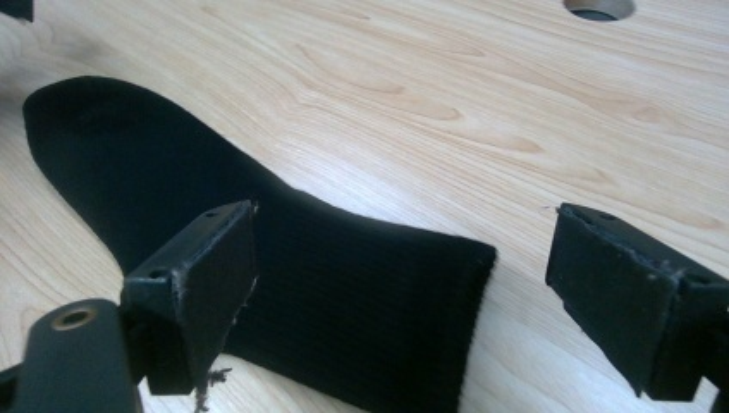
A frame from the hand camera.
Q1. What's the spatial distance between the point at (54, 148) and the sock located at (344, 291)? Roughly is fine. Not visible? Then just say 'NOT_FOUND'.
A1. Somewhere around 20cm.

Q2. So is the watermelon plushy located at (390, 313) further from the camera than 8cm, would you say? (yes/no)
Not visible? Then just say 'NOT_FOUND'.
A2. NOT_FOUND

